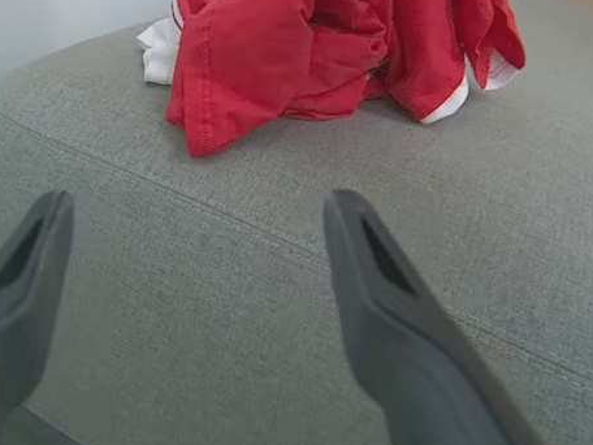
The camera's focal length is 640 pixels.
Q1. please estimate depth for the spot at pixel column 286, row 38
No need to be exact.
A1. About 0.38m from the camera.

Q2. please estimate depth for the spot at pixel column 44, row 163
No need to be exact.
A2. About 0.40m from the camera.

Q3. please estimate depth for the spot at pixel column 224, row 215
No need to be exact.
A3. About 0.38m from the camera.

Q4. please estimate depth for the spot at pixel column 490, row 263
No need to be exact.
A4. About 0.37m from the camera.

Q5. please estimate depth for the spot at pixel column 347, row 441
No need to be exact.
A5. About 0.36m from the camera.

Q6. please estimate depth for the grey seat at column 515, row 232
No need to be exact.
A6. About 0.39m from the camera.

